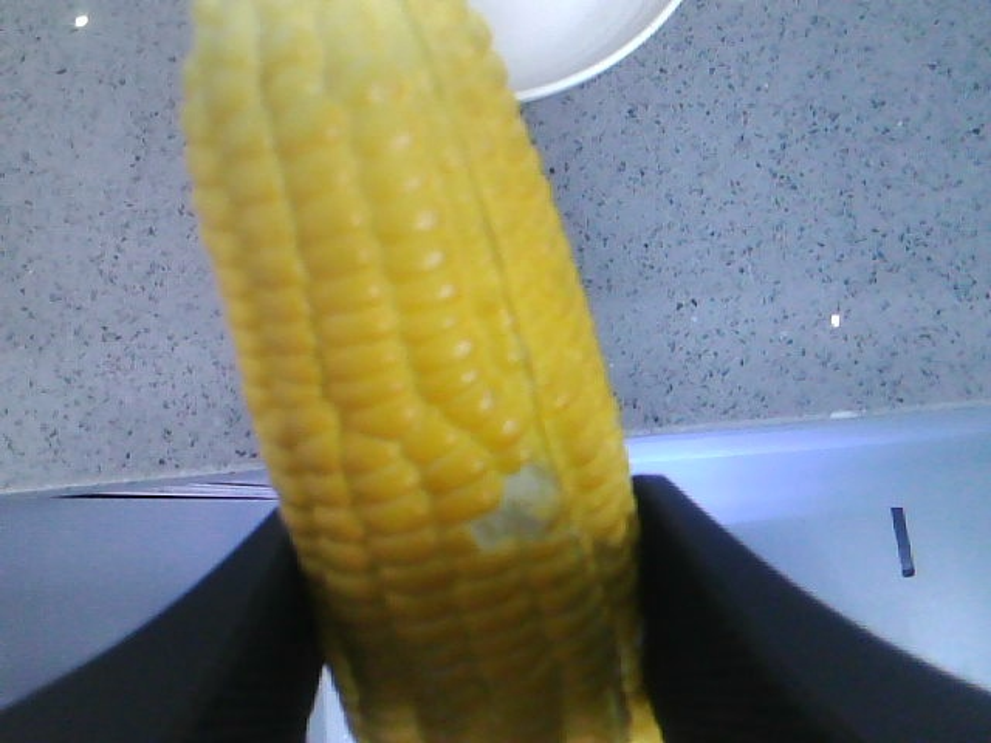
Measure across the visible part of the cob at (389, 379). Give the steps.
Real span ≈ 4.3 cm
Opposite edges: (252, 418), (591, 324)
Span in pixels = sqrt((591 - 252)^2 + (418 - 324)^2) = 352 px
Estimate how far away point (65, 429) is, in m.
0.288
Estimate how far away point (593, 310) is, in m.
0.289
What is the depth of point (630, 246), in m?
0.295
